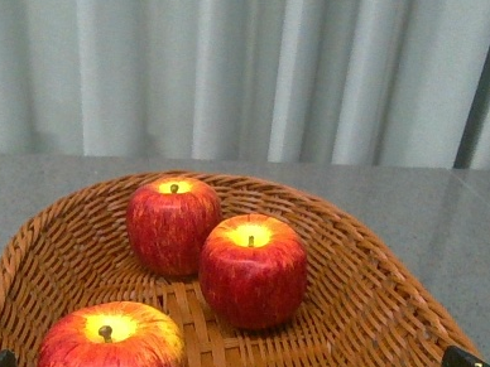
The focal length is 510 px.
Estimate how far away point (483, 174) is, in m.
0.64
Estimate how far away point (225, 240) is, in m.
0.31
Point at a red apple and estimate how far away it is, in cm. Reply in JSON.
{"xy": [173, 211], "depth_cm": 34.5}
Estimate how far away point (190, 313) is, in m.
0.35
